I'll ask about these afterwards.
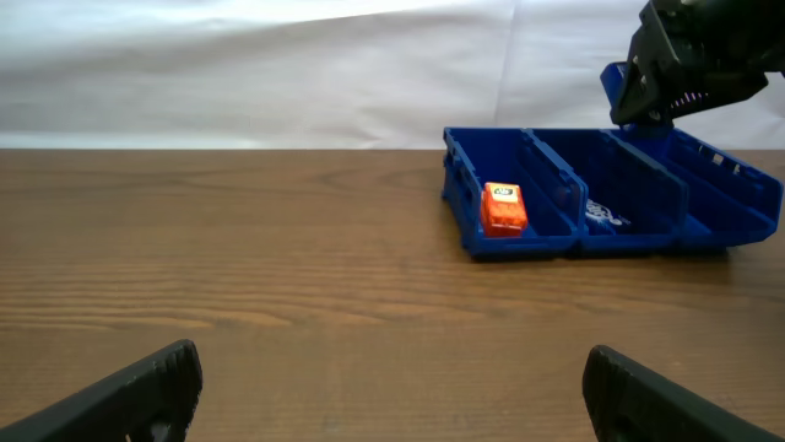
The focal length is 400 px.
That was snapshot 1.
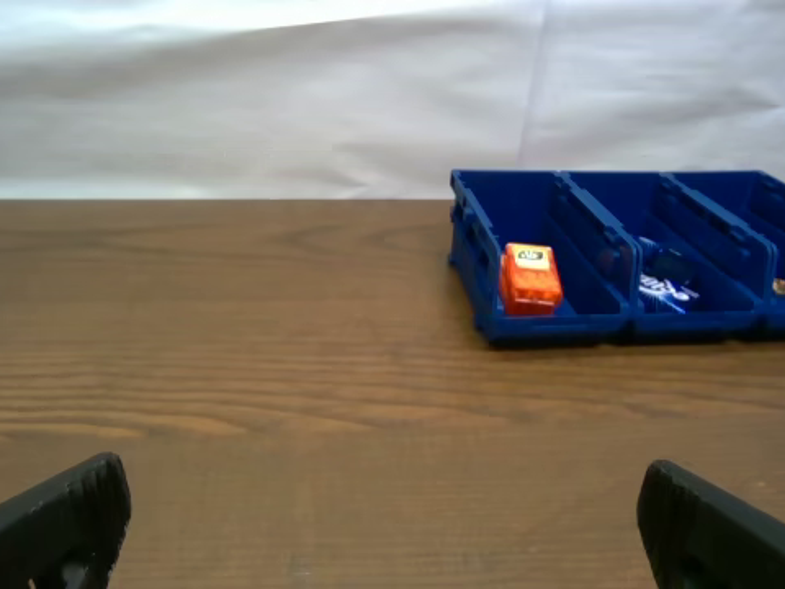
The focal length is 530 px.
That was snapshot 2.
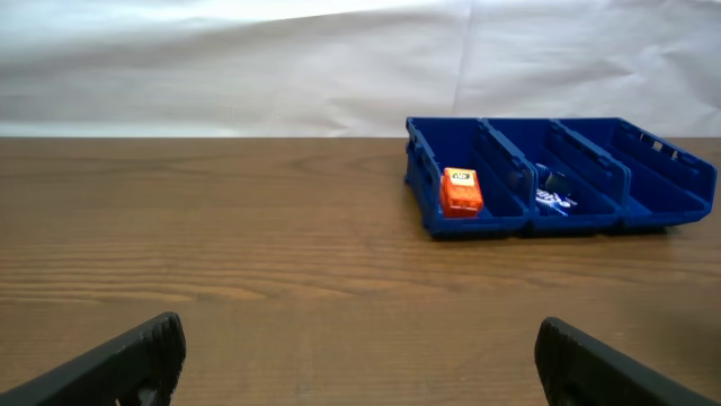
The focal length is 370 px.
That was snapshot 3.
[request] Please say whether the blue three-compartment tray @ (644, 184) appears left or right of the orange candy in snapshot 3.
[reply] right
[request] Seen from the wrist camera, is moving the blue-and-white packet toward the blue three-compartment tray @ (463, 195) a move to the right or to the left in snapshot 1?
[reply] left
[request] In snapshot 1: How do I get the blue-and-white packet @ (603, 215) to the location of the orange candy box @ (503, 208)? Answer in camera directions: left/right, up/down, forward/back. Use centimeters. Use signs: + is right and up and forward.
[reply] [-11.8, +0.6, -3.6]
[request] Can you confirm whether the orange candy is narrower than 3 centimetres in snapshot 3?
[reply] no
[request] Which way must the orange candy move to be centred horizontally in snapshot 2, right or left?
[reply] left
